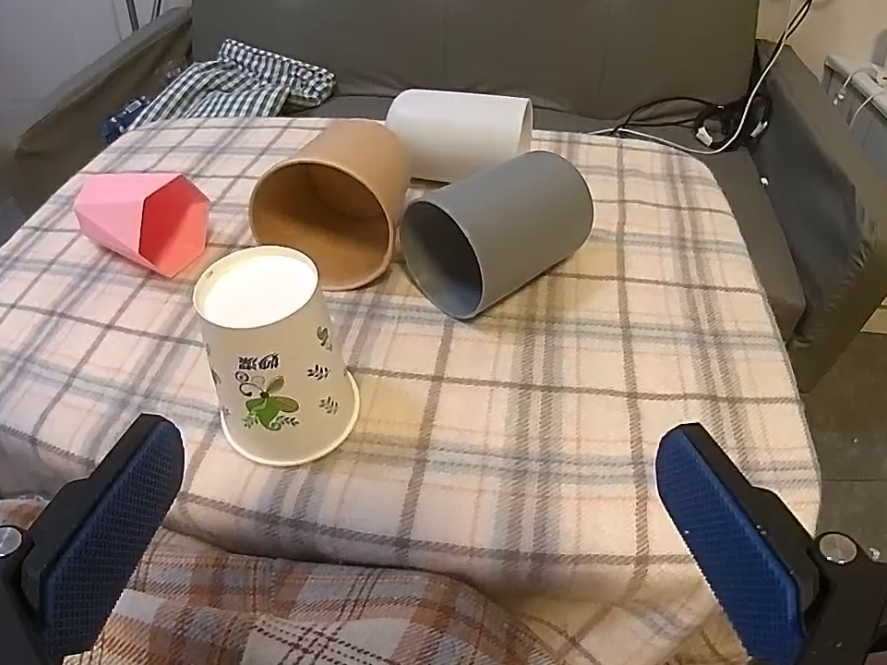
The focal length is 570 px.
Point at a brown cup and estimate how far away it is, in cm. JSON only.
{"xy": [332, 201], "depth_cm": 40.0}
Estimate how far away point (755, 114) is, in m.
0.865
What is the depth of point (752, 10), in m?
0.826
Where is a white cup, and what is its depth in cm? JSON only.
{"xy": [286, 393], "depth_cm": 22.5}
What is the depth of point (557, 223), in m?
0.313
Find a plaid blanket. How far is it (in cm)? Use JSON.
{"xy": [497, 460], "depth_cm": 24.7}
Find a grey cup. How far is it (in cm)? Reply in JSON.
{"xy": [476, 239], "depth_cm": 28.1}
